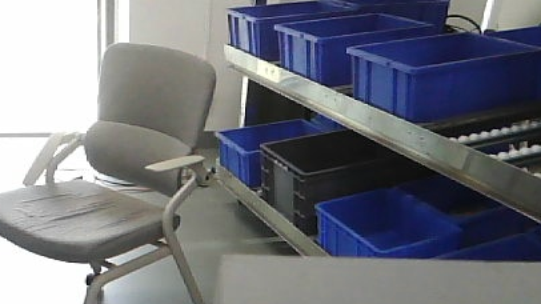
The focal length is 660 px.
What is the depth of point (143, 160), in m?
1.908
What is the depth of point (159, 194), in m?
2.078
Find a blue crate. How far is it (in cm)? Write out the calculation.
Pixel: (427, 79)
Endpoints: (353, 89), (539, 64)
Span in pixels = √((539 − 353)² + (89 − 64)²) = 188 px
Real span ≈ 53.1 cm
Distance from the camera = focal length × real span / span in pixels = 660 × 53.1 / 188 = 186.4 cm
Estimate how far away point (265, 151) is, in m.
2.536
